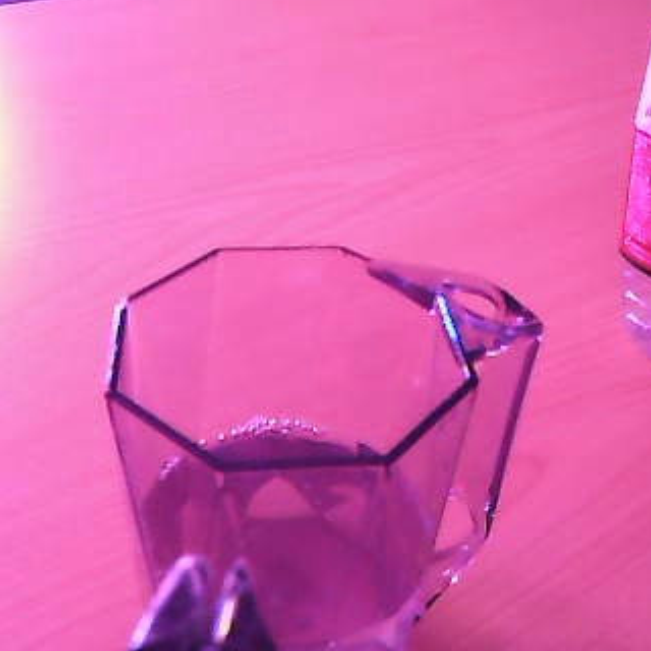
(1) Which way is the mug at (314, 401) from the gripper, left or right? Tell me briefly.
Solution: Right for the mug.
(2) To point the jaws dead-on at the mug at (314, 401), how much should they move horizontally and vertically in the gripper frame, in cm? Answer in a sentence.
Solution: Shift 1.0 centimetres right and 8.4 centimetres down.
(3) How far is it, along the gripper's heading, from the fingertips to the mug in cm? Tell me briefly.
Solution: The mug: 13.3 centimetres.
